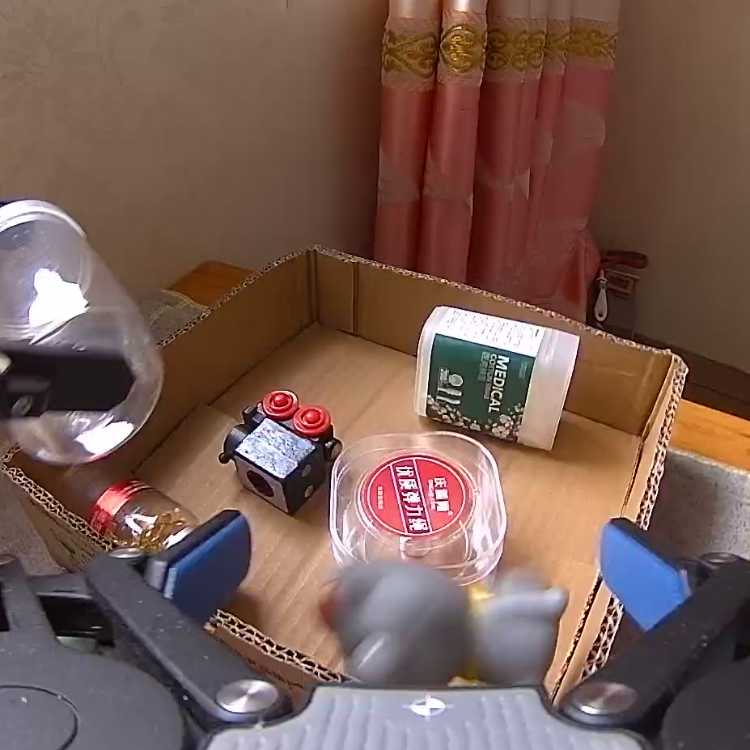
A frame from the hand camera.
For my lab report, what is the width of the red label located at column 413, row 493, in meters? About 0.049 meters.
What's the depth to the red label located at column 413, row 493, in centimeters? It's roughly 25.6 centimeters from the lens.
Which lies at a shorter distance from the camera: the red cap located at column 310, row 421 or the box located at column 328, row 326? The red cap is nearer.
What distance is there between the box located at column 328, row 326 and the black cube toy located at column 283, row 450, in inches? approx 6.3 inches
